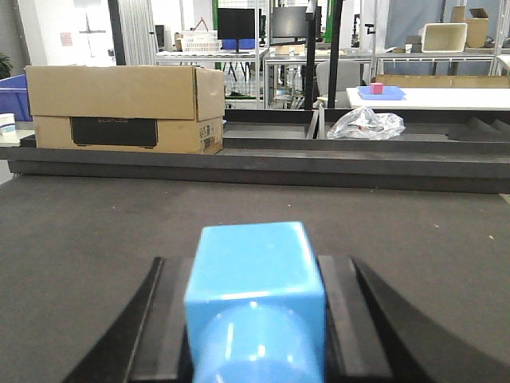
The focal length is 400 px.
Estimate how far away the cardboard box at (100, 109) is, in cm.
105.0
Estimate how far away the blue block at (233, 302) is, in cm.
8.3
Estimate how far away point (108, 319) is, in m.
0.558
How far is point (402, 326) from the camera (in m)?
0.076
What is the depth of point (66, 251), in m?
0.725
